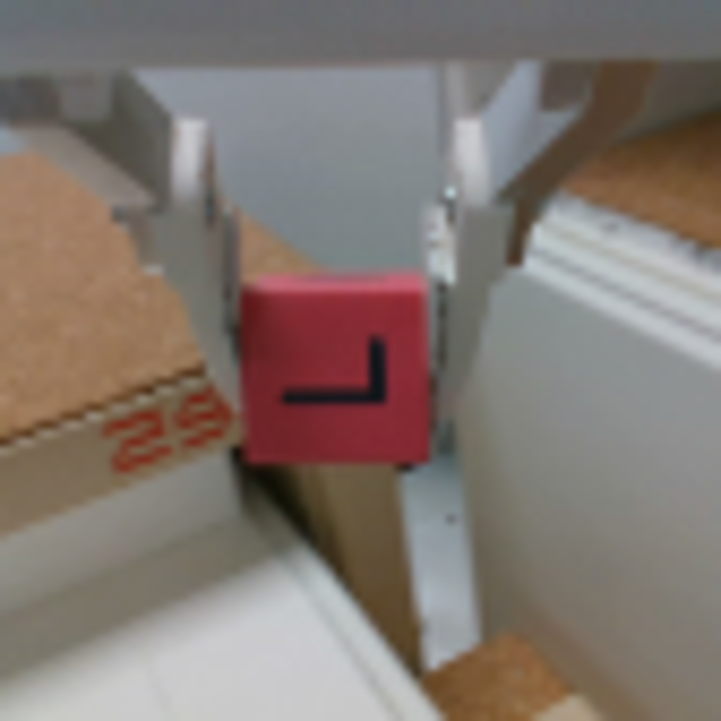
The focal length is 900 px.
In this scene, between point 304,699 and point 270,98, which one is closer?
point 304,699

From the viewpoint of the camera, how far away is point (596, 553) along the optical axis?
38.6 cm

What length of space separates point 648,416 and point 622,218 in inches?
3.36

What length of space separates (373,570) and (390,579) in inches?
0.50

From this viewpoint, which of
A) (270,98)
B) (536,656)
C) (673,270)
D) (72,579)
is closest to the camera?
(673,270)

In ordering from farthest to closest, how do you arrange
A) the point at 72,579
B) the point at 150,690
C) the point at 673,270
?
the point at 72,579, the point at 150,690, the point at 673,270

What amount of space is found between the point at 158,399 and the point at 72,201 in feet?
0.781

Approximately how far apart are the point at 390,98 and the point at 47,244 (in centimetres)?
43.4

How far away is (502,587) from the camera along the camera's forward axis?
48.6cm

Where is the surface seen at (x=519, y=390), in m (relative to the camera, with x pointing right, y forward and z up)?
(0.066, 0.395, -0.013)

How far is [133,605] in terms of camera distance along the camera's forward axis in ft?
1.327

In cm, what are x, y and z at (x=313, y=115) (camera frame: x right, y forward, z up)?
(-5.0, 80.9, 22.0)

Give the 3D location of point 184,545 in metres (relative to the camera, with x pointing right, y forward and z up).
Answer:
(-0.088, 0.434, -0.088)

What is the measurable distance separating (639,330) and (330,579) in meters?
0.181

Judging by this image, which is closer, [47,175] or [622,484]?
[622,484]

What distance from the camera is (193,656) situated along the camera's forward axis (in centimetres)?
37.5

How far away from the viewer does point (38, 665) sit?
15.03 inches

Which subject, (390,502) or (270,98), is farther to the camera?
(270,98)

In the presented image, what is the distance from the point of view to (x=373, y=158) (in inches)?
33.60

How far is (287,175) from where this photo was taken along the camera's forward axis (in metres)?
0.820

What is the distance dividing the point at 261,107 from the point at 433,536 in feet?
1.438

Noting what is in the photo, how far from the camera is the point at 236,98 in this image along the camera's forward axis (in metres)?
0.771

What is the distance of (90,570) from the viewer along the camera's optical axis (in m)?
0.421
